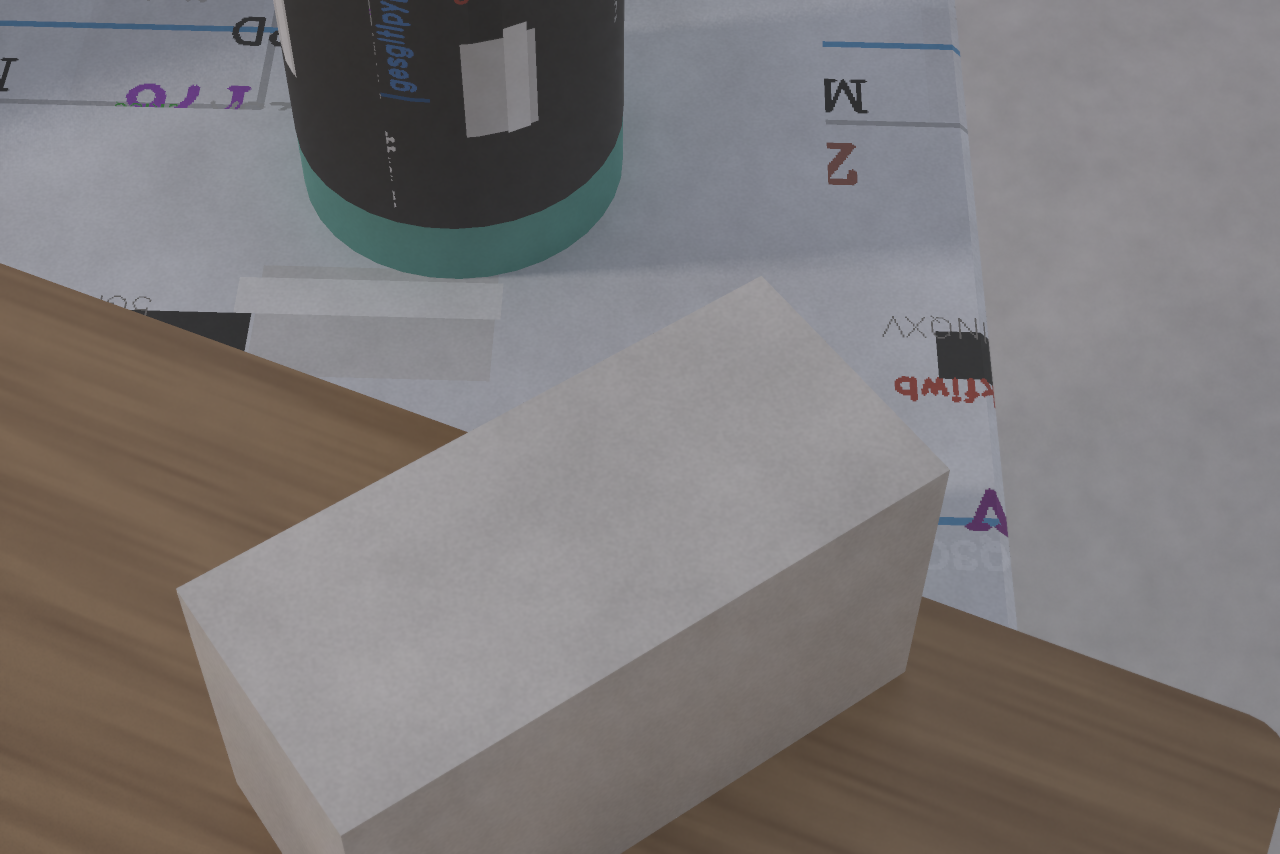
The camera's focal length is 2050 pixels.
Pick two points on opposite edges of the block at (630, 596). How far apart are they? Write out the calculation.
True size ≈ 12.3 cm
Edge pixels: (249, 800), (921, 441)
Size in the image = √((921 − 249)² + (800 − 441)²) = 762 px
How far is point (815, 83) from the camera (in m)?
0.452
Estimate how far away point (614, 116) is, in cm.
41.2
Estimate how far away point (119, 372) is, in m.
0.401
